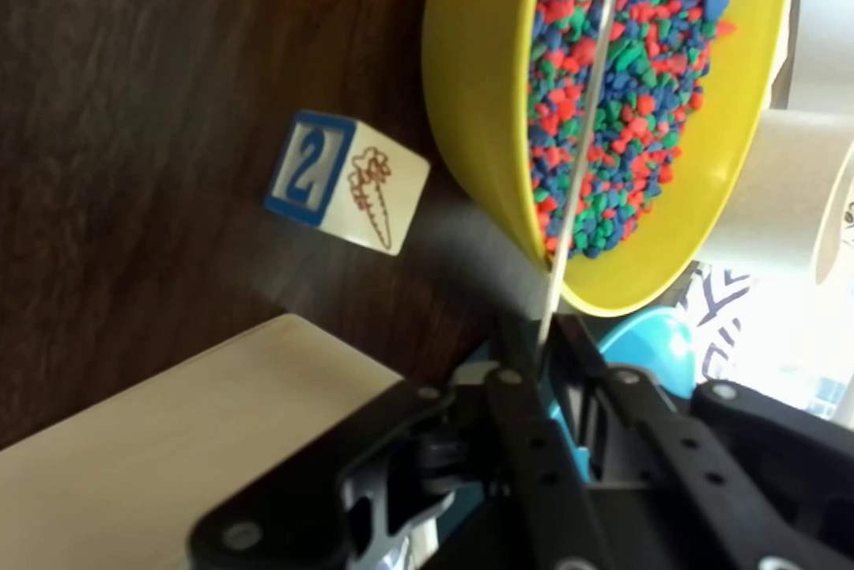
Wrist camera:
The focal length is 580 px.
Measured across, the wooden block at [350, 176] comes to 0.04 meters.
